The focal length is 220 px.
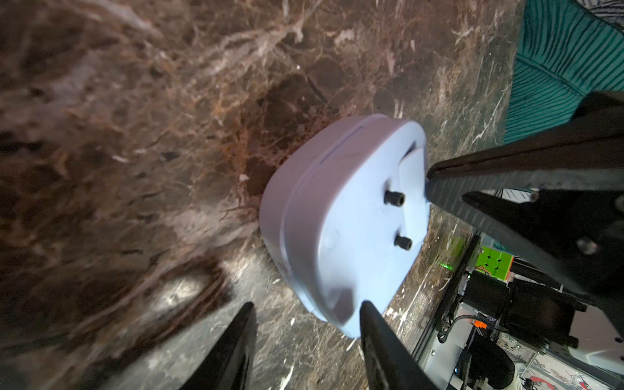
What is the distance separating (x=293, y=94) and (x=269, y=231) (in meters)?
0.059

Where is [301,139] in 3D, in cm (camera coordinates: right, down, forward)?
(-0.3, -2.3, 10.9)

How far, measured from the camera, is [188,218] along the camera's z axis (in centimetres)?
8.2

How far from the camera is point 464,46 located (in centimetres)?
22.1

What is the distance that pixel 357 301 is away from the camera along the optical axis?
95 mm

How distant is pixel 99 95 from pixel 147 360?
0.289ft

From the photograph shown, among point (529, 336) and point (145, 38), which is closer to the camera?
point (145, 38)

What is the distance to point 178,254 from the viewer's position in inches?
3.25

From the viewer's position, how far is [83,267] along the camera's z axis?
6.5 cm

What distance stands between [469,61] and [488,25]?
0.204 ft

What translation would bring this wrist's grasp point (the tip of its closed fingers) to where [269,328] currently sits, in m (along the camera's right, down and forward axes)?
(-0.020, 0.022, 0.026)

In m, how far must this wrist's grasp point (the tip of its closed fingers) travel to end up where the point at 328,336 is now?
0.090

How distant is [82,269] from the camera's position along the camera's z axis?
65 mm

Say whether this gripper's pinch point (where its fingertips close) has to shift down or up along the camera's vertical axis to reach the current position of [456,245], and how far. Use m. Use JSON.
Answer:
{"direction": "down", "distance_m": 0.041}

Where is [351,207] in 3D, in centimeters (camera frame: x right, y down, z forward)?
(1.6, 0.6, 7.9)

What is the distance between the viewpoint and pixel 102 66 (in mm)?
59

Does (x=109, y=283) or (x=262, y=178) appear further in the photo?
(x=262, y=178)

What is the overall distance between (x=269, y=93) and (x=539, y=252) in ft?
0.415

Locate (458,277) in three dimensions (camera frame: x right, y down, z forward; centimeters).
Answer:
(28.2, 15.3, 40.3)

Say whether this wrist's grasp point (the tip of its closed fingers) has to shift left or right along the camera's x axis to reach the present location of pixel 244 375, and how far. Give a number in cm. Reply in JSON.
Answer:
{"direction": "left", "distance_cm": 2.3}

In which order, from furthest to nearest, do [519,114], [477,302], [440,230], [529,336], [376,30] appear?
[519,114], [477,302], [529,336], [440,230], [376,30]

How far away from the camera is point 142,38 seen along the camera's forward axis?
6.4cm

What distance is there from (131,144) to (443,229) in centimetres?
34.9

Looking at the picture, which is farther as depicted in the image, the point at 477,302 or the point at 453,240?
the point at 477,302

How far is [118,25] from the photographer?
0.060 meters

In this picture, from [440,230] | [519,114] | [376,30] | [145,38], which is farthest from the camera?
[519,114]
